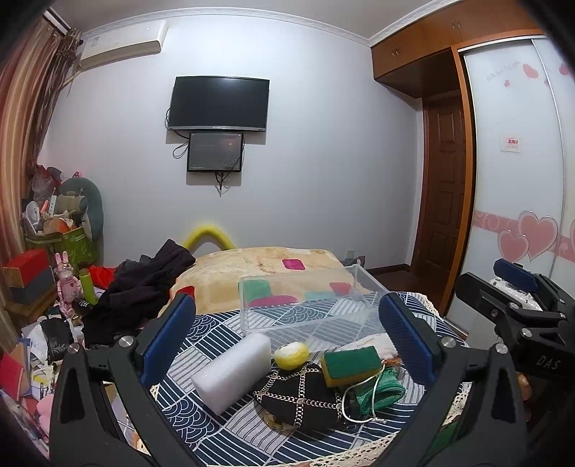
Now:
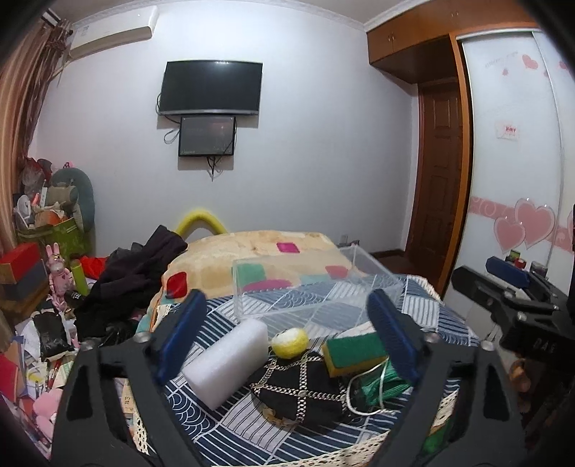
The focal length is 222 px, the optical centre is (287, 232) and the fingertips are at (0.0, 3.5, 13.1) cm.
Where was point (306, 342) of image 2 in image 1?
[306, 355]
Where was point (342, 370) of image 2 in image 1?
[338, 381]
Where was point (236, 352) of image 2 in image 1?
[241, 363]
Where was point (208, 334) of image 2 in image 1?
[215, 346]
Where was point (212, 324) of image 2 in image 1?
[219, 336]
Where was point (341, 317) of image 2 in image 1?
[341, 332]
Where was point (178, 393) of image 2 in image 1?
[186, 399]
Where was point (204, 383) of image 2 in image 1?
[211, 390]
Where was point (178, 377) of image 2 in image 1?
[187, 384]
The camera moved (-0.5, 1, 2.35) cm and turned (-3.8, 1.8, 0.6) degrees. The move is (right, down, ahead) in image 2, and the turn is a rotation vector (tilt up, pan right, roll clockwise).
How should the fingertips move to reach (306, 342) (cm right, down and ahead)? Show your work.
Match in image 1: (306, 355)
Lens distortion: too large to triangulate
Depth ≈ 25.7 cm
Right of the camera ≈ 2.3 cm
Down from the camera ≈ 14.1 cm
Offset = (right, down, depth) - fingertips = (2.3, 14.1, 25.7) - (0.0, 3.5, 13.1) = (2.3, 10.6, 12.6) cm
Between the fingers? no
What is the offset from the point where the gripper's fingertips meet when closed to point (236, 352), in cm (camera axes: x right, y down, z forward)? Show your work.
Match in image 1: (241, 363)
Lens distortion: too large to triangulate
Depth ≈ 20.6 cm
Right of the camera ≈ -5.5 cm
Down from the camera ≈ 12.8 cm
Offset = (right, down, depth) - fingertips = (-5.5, 12.8, 20.6) - (0.0, 3.5, 13.1) = (-5.5, 9.3, 7.5) cm
Between the fingers? no
